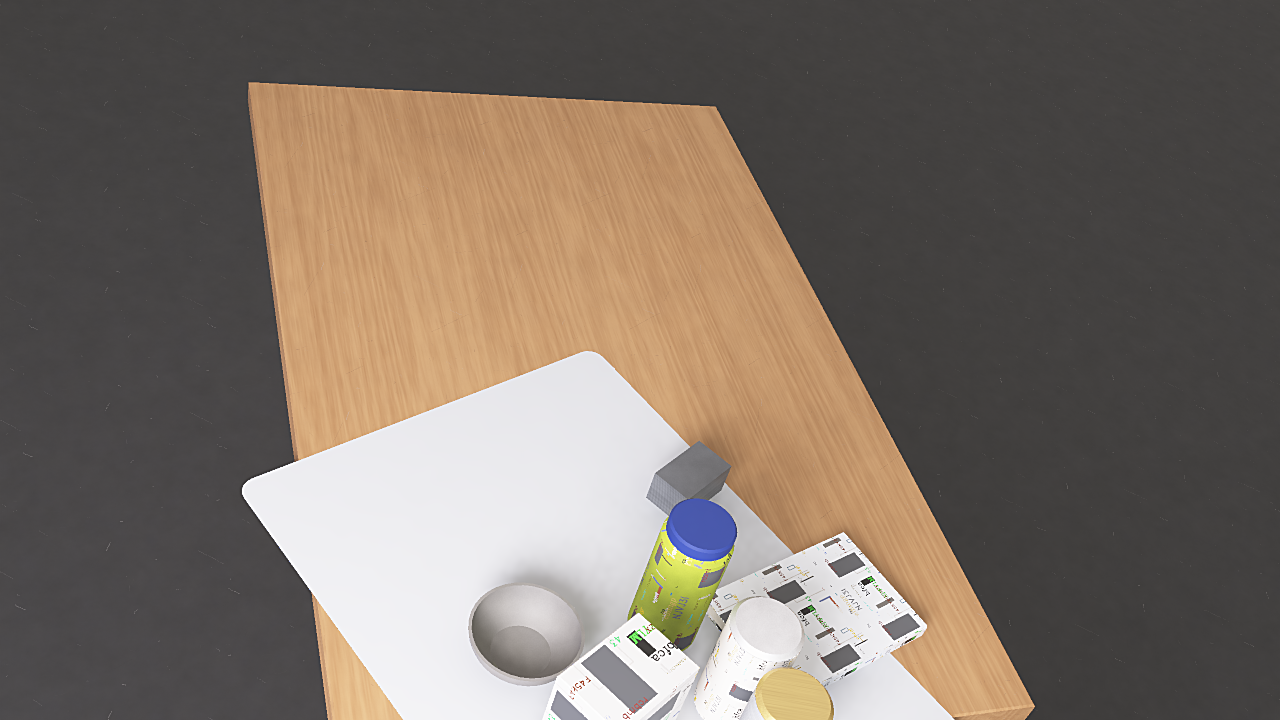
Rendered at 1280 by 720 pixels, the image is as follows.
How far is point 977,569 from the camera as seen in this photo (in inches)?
105.93

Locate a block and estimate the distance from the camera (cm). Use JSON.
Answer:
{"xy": [688, 478], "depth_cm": 135.1}

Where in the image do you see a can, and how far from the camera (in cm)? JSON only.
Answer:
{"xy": [747, 655], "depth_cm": 111.3}

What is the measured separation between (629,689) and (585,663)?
0.04 meters

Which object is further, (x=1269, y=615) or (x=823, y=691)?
(x=1269, y=615)

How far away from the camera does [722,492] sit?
140.1 cm

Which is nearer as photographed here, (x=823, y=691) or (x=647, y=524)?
(x=823, y=691)

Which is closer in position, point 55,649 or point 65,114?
point 55,649

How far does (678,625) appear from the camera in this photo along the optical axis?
3.932ft

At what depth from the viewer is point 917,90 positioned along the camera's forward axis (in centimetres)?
410.4

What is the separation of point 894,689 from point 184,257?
2006mm

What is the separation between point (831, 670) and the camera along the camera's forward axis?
1248mm

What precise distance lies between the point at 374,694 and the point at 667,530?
0.926 feet

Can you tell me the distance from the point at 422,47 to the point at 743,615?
277.5cm

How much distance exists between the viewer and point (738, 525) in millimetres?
1373

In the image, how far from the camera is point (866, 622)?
4.265 feet

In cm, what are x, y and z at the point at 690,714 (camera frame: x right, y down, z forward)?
(4.5, 31.4, 119.4)

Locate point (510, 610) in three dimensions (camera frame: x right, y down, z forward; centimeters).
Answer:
(-11.7, 22.5, 121.3)

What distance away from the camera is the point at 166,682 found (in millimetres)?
2095
